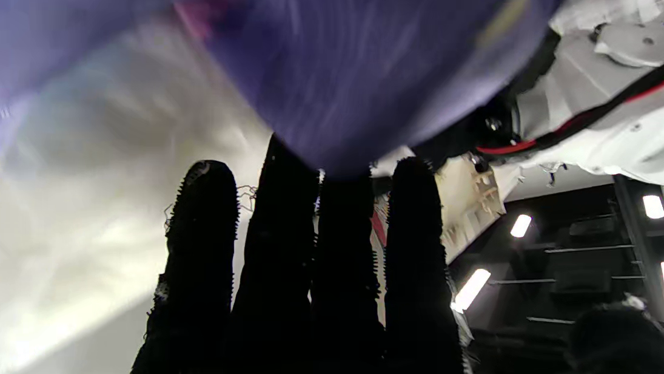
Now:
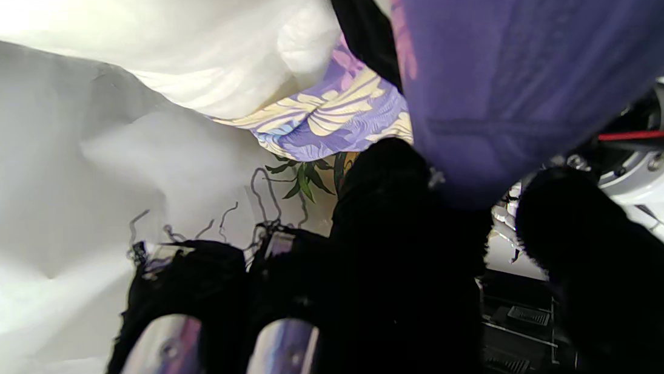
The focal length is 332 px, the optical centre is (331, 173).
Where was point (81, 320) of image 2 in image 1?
out of view
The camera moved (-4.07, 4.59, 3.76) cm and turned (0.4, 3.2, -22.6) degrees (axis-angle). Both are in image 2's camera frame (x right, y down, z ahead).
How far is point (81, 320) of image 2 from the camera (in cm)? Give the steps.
In image 1: out of view, so can't triangulate
Estimated depth ≈ 59.1 cm
